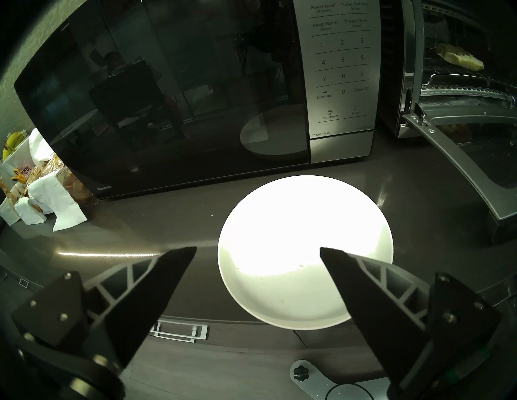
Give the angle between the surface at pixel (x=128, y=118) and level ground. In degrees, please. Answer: 89°
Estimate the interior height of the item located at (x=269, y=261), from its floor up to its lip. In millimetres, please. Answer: 18 mm
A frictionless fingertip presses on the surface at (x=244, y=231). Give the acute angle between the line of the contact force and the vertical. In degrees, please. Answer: 22°
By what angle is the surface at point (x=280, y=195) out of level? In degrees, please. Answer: 28°
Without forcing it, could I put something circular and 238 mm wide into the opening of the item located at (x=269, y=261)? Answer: no
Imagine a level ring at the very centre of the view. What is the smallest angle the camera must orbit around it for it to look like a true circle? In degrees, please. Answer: 43°
